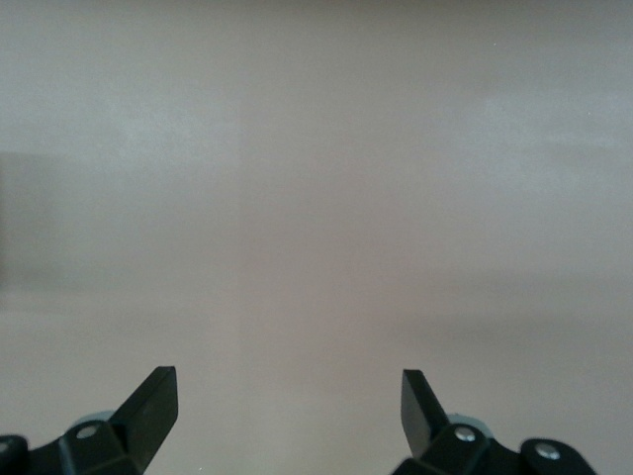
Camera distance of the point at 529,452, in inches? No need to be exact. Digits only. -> 4
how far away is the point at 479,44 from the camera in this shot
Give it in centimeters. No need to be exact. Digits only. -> 52
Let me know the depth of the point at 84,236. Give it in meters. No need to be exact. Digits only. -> 0.57
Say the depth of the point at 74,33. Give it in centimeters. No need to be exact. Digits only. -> 53
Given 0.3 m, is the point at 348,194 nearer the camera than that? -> No
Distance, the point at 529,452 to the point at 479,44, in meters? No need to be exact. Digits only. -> 0.55
